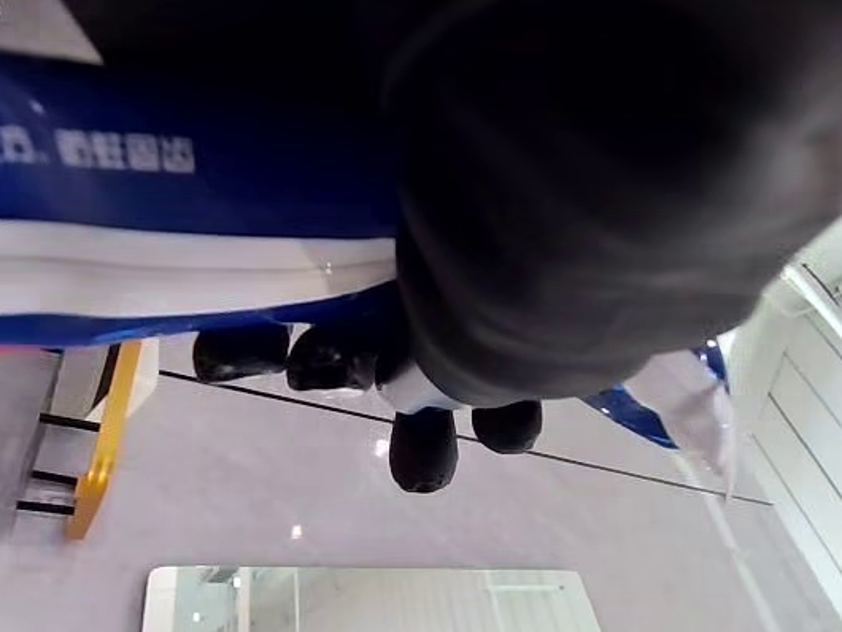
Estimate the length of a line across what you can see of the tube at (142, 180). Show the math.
Physical span ~ 3.9 cm
Endpoints: (142, 80), (142, 337)
Apparent span = 337 - 80 = 257 px
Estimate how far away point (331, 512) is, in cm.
52.4
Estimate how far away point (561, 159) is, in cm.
5.7
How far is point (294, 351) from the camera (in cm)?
12.4
